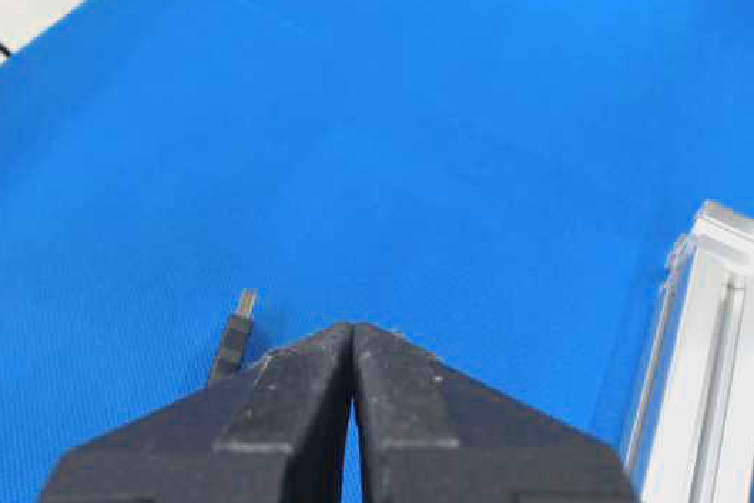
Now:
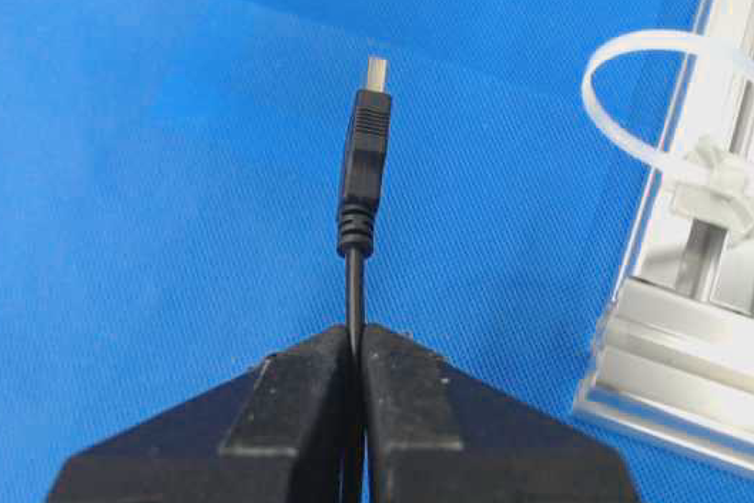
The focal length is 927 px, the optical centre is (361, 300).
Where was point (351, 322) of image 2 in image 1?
moved
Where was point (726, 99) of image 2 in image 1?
out of view
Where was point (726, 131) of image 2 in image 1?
out of view
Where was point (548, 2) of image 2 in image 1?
out of view
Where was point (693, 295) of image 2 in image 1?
out of view
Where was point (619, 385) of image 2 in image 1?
out of view
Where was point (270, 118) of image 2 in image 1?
out of view
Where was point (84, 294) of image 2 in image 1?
out of view
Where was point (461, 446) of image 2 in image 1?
on the gripper
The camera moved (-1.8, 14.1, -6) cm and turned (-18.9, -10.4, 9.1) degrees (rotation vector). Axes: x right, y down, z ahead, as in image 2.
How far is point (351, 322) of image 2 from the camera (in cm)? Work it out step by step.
Same point in image 1: it moved, so can't triangulate
Depth ≈ 14.3 cm
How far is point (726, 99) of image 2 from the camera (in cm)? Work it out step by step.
Same point in image 1: out of view, so can't triangulate
Depth ≈ 23.8 cm
